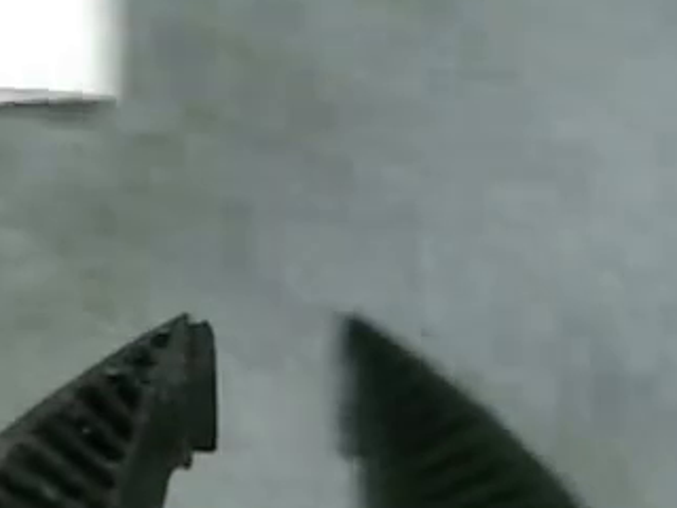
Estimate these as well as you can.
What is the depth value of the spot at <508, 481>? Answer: 4.0 inches
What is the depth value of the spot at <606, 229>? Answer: 11.5 inches
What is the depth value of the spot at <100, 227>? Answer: 10.0 inches
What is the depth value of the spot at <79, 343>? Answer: 10.2 inches
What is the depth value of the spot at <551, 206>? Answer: 11.3 inches
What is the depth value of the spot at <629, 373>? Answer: 11.9 inches
